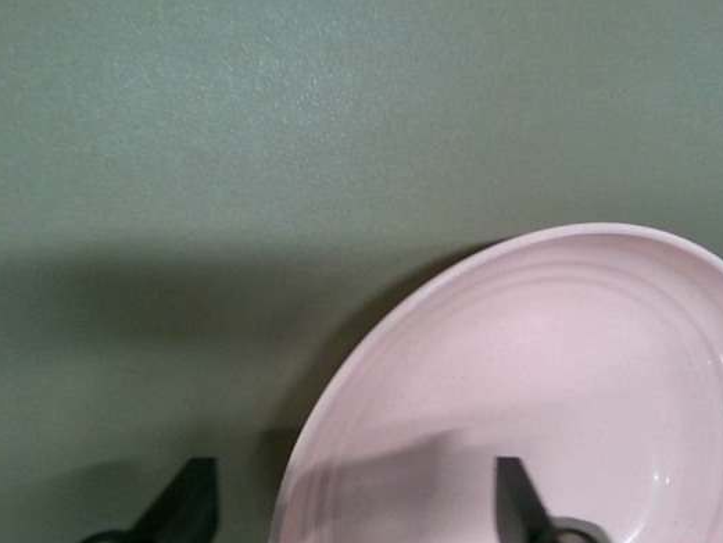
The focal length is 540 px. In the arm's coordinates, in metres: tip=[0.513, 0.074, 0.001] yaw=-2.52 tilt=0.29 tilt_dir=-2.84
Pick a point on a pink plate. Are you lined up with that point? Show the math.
Pink plate: at (602, 354)
Spot straight below the gripper: (350, 461)
Gap right in the image ≈ 0.093 m
Gap up in the image ≈ 0.025 m
Image right, in the arm's axes = (cos(yaw), sin(yaw)) = (cos(-2.52), sin(-2.52)) = (-0.813, -0.582)
Image up, in the arm's axes = (-sin(yaw), cos(yaw)) = (0.582, -0.813)
Move = gap right × image right + gap up × image up = 0.093 × (-0.813, -0.582) + 0.025 × (0.582, -0.813) = (-0.061, -0.074) m
Target = tip + move = (0.513, 0.074) + (-0.061, -0.074) = (0.452, 0.000) m
Length of the move = √((-0.061)² + (-0.074)²) = 0.096 m
Lined up (within 0.02 m)? 0.096 ≥ 0.02, so no
